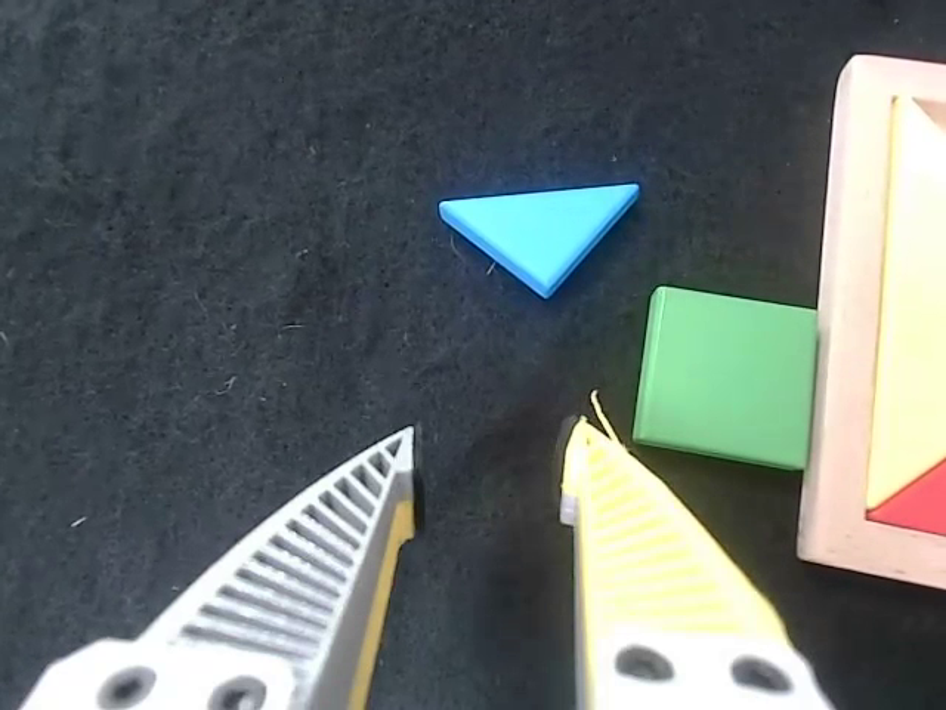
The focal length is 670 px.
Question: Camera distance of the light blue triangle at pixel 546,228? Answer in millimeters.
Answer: I'd estimate 159 mm.

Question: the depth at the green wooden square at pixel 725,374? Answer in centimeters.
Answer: The depth is 14.5 cm.

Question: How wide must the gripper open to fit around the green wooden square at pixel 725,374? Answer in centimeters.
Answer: About 3.5 cm, judging by the image.

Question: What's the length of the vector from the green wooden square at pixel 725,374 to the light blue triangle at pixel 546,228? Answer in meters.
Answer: Close to 0.052 m.

